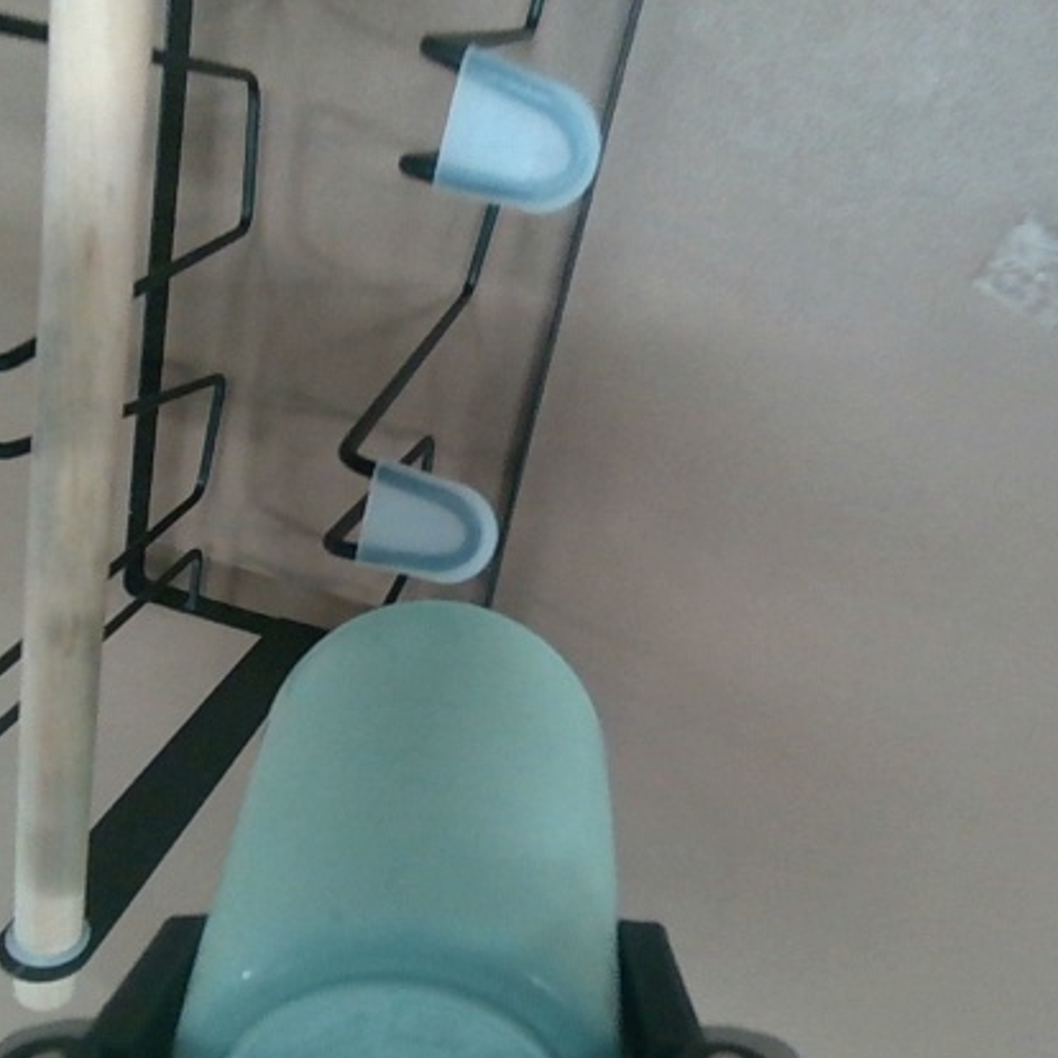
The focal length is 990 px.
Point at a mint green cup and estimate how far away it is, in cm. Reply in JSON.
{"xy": [397, 1038], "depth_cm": 12.0}
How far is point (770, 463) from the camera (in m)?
0.314
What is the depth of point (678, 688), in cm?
35.1
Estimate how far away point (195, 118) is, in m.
0.300
